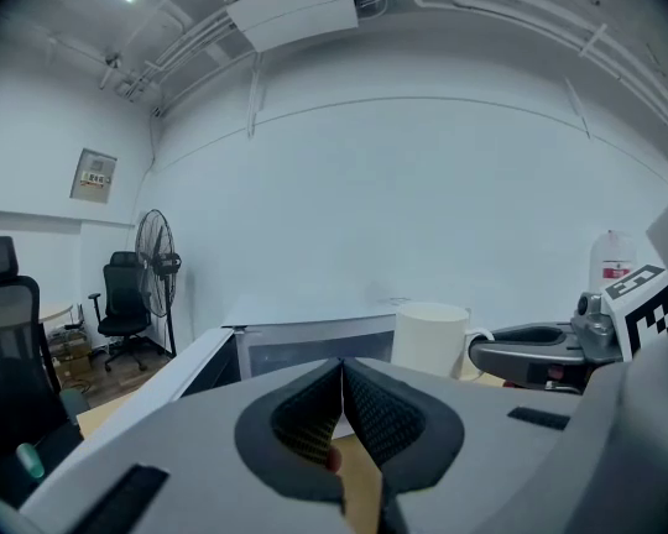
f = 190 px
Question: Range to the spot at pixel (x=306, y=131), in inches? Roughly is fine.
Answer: 42

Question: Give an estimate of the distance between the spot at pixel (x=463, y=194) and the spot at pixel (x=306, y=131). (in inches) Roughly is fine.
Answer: 40

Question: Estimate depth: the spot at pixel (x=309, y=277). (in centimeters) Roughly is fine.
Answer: 106

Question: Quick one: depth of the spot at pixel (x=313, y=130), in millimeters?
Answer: 1050

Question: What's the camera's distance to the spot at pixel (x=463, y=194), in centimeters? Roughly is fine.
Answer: 83

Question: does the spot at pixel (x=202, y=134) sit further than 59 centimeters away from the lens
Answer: Yep

